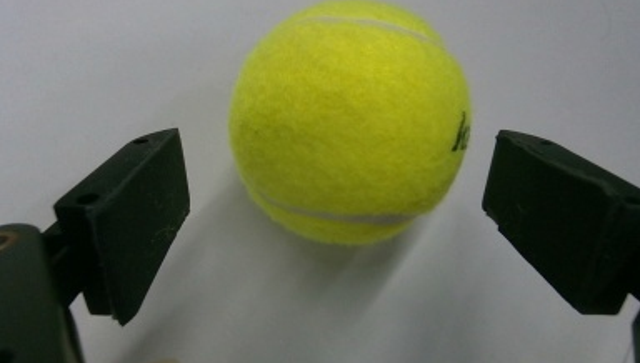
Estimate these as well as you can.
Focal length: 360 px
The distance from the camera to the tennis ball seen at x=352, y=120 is seven centimetres.
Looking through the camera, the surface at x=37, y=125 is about twelve centimetres away.
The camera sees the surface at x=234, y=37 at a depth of sixteen centimetres.
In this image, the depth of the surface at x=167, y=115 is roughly thirteen centimetres.
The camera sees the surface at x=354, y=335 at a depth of eleven centimetres.
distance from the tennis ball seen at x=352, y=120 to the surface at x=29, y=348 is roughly six centimetres
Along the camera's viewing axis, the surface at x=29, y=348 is four centimetres out.
